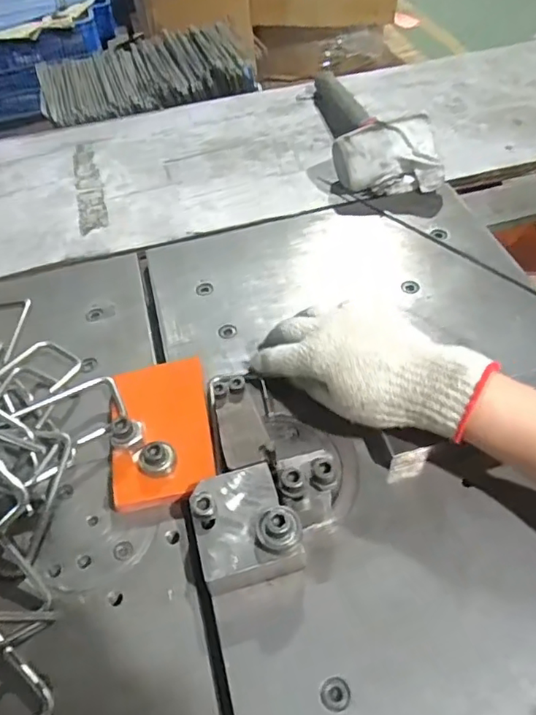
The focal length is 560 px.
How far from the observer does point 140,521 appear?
1.340ft

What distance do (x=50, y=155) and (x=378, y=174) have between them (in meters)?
0.445

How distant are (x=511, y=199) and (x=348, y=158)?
19.6cm

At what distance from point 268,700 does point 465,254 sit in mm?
433

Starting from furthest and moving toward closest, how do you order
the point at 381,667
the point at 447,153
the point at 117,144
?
the point at 117,144, the point at 447,153, the point at 381,667

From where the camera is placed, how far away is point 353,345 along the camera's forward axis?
0.398 m

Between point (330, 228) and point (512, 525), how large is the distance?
1.181 feet

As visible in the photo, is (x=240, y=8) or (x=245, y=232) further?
(x=240, y=8)

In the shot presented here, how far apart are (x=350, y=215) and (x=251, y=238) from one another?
0.373 feet

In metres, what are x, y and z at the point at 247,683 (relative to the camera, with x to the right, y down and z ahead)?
(-0.012, 0.193, 0.334)

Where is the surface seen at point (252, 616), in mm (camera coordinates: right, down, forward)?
(-10, 165, 358)

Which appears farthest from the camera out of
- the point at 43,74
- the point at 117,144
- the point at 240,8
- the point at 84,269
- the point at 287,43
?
the point at 287,43

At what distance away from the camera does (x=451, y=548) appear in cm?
38.2

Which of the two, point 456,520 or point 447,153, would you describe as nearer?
point 456,520

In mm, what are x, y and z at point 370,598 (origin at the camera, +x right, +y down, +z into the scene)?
(67, 157, 367)

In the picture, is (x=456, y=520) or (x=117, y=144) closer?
(x=456, y=520)

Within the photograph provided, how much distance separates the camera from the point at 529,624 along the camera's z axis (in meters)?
0.348

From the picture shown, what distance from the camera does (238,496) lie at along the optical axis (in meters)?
0.383

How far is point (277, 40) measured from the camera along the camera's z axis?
2.292m

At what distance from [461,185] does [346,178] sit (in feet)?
0.520

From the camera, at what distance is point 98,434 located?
440mm

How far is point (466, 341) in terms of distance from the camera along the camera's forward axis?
1.614 ft

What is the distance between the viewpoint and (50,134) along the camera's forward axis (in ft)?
2.609
